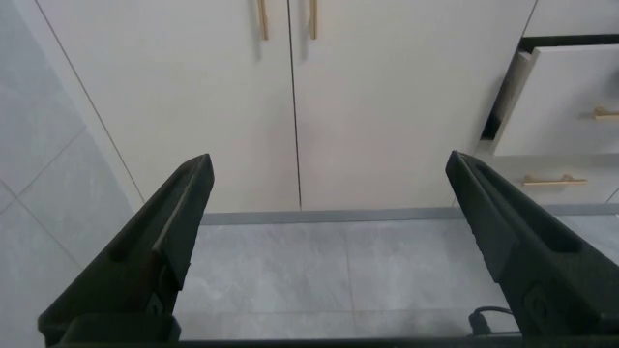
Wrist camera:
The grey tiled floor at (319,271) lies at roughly 33.5 inches from the camera.
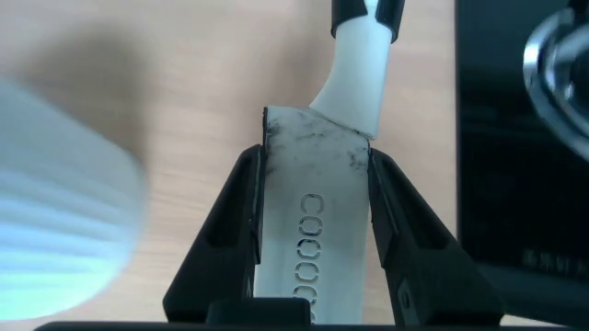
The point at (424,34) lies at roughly 15.2 inches from the camera.
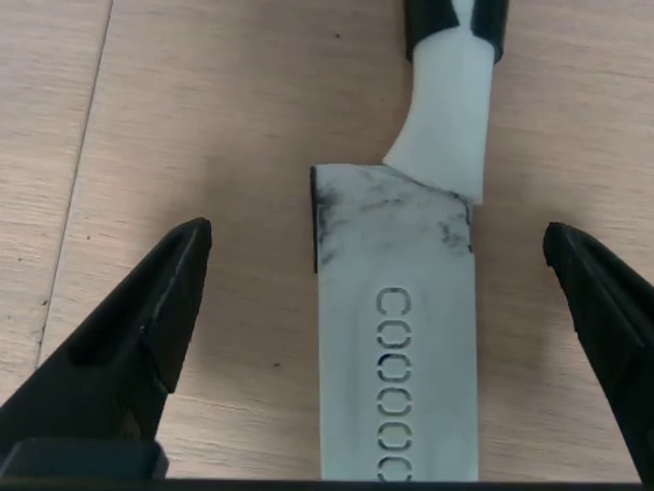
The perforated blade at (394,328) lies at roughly 4.8 inches from the camera.
